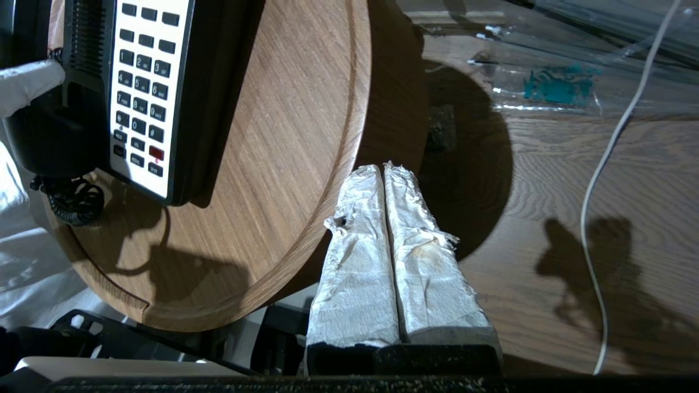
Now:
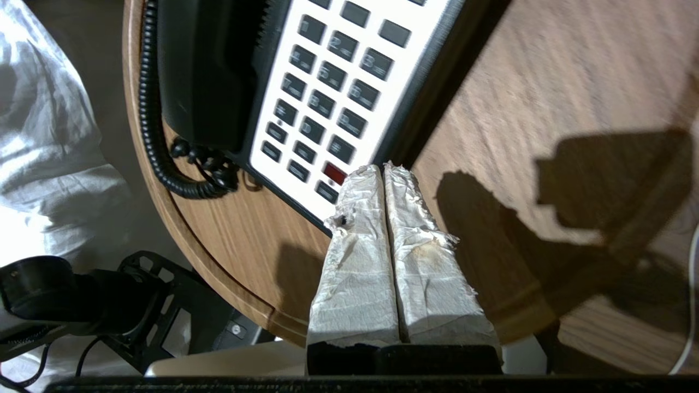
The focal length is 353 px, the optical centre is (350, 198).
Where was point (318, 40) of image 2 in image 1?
[131, 63]
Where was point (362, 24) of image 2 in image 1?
[151, 46]
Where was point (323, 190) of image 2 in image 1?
[152, 168]
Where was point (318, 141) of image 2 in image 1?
[143, 132]
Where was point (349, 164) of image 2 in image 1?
[162, 142]
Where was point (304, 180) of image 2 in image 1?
[142, 165]
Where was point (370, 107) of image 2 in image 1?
[165, 97]
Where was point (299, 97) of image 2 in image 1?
[128, 105]
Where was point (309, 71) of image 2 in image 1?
[130, 85]
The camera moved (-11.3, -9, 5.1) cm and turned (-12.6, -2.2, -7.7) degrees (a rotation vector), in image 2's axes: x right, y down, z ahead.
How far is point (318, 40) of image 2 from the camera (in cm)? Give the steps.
Match in image 1: (131, 63)
Lens distortion: small
Corrected for the turn = (131, 63) rotated by (12.6, 2.2, 7.7) degrees = (150, -63)
Shift in x = 150 − 318 = -168 px
Pixels from centre = 150 − 350 = -200 px
Depth = (focal length × move right − pixels from centre × move ahead) / shift = (353 × (-11.3) − (-200) × 5.1) / (-168) = (-3988.9 − (-1020)) / (-168) = -2968.9 / (-168) = 17.7 cm
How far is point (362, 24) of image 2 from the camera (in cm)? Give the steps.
Match in image 1: (151, 46)
Lens distortion: small
Corrected for the turn = (151, 46) rotated by (12.6, 2.2, 7.7) degrees = (172, -82)
Shift in x = 172 − 362 = -190 px
Pixels from centre = 172 − 350 = -178 px
Depth = (focal length × move right − pixels from centre × move ahead) / shift = (353 × (-11.3) − (-178) × 5.1) / (-190) = (-3988.9 − (-907.8)) / (-190) = -3081.1 / (-190) = 16.2 cm
